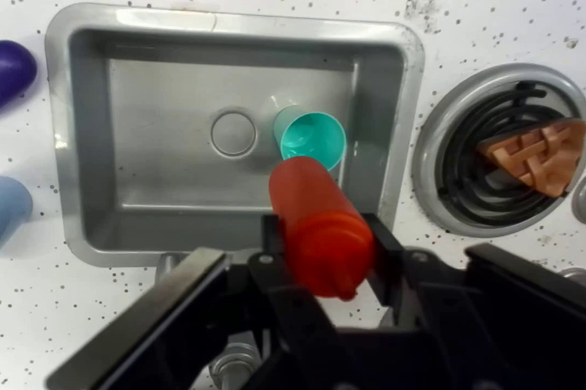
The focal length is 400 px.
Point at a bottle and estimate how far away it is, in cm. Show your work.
Pixel: (318, 220)
Edges: (283, 239), (363, 217)
Size in pixels = sqrt((363 - 283)^2 + (239 - 217)^2) = 83 px
Real size: about 3.0 cm
Distance from the camera = focal length * real size / size in pixels = 400 * 3.0 / 83 = 14.5 cm
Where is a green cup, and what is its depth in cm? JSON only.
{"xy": [311, 135], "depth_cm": 30.0}
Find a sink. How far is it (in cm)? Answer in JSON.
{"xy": [165, 147], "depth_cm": 34.2}
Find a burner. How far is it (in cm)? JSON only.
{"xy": [454, 157], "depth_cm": 27.3}
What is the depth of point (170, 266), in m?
0.28
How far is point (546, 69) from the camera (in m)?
0.27
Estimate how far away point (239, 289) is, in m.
0.12
